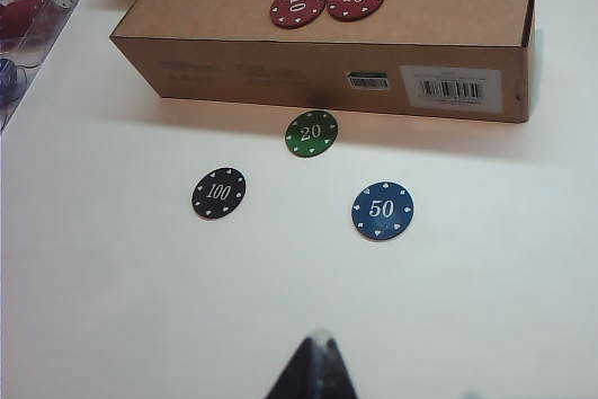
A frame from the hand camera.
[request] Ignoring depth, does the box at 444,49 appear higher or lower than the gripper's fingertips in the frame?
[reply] In the frame, the box at 444,49 appears higher than the gripper's fingertips.
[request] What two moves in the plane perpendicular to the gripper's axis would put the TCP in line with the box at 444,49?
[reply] The sideways and vertical offset from the gripper's axis to the box at 444,49 is 4.8 centimetres to the right and 2.5 centimetres down.
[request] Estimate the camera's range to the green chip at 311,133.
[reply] Close to 36.0 centimetres.
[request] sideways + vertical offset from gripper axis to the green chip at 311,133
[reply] The alignment correction needed for the green chip at 311,133 in the tool frame is 3.5 centimetres to the left and 10.2 centimetres down.
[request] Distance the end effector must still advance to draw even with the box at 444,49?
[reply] 21.2 centimetres ahead.
